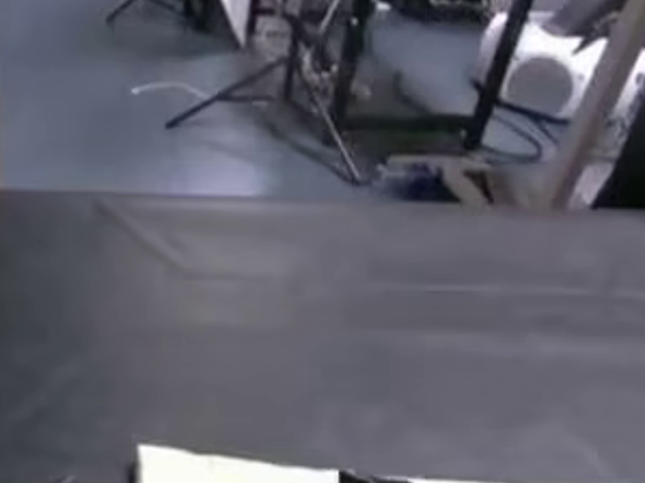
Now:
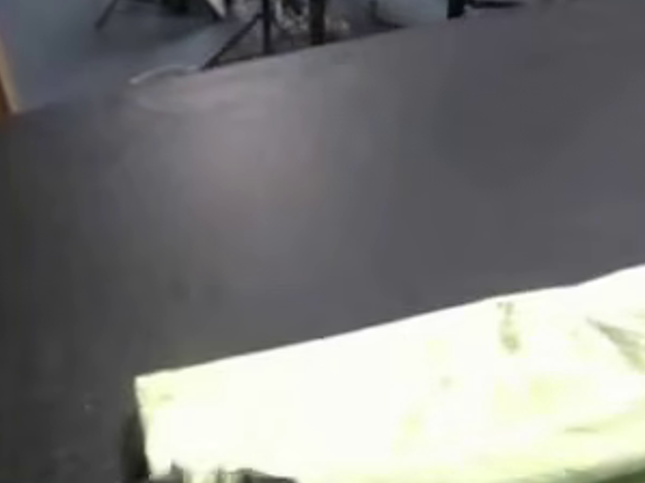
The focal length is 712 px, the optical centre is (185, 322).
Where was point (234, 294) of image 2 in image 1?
out of view
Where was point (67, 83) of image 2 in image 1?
[64, 72]
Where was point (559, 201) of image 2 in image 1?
out of view
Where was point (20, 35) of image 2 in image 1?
[26, 7]
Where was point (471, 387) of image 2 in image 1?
out of view
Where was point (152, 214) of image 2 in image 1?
out of view
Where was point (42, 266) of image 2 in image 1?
out of view
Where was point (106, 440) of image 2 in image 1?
out of view
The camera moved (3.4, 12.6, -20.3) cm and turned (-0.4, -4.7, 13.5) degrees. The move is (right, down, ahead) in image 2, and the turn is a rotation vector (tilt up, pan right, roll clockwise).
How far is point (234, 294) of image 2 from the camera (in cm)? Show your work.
Match in image 1: out of view, so can't triangulate
Depth by eye ≈ 36.7 cm
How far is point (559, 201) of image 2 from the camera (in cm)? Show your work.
Match in image 1: out of view, so can't triangulate
Depth by eye ≈ 38.7 cm
